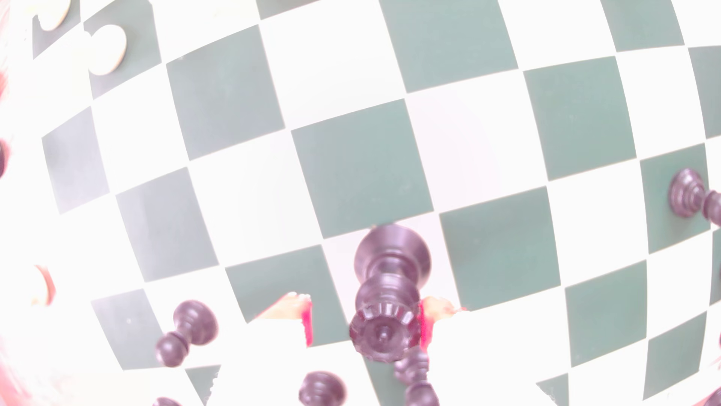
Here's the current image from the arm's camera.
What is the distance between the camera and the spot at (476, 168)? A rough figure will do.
14 cm
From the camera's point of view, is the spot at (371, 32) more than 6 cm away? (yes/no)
Yes
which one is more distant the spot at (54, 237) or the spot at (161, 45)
The spot at (54, 237)
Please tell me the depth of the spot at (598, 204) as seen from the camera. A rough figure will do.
14 cm
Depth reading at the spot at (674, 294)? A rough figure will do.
15 cm
